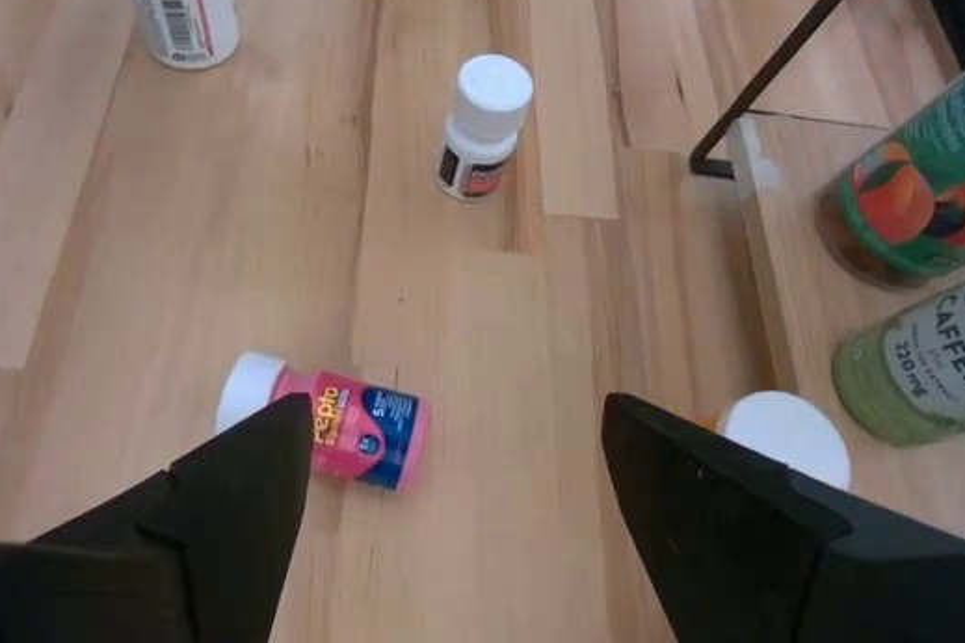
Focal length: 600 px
1. Whats the length of the small white vial @ 493,95
A. 70 millimetres B. 13 millimetres C. 40 millimetres D. 23 millimetres
A. 70 millimetres
2. open gripper how much for the small white vial @ 493,95?
A. 67 millimetres B. 33 millimetres
B. 33 millimetres
3. Give the depth of the small white bottle @ 183,0 relative to the camera.
A. 625 millimetres B. 287 millimetres
B. 287 millimetres
4. Which lies at a shorter distance from the camera: the small white vial @ 493,95 or the white cap @ 774,422?
A. the small white vial B. the white cap
B. the white cap
